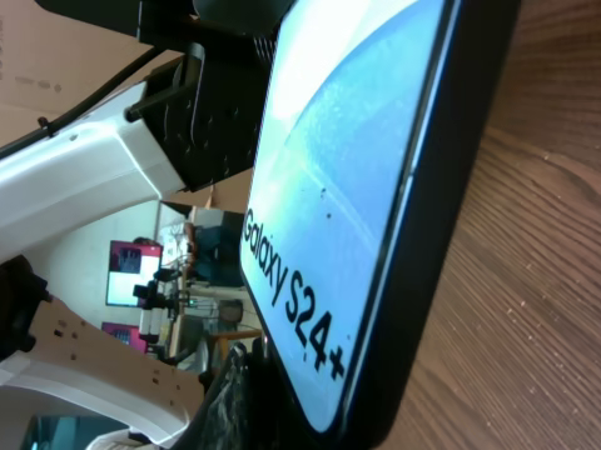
The camera is separated from the point at (x=299, y=380) by 6.4 cm.
The camera is separated from the point at (x=525, y=120) by 26.8 cm.
The camera is separated from the point at (x=266, y=146) by 10.7 cm.
The camera is separated from the point at (x=531, y=20) by 27.6 cm.
The camera is separated from the point at (x=342, y=111) by 6.2 cm.
The camera is separated from the point at (x=278, y=150) by 9.4 cm.
The camera sees the point at (x=177, y=65) at a depth of 22.2 cm.
distance from the point at (x=177, y=65) to the point at (x=525, y=120) is roughly 21.9 cm
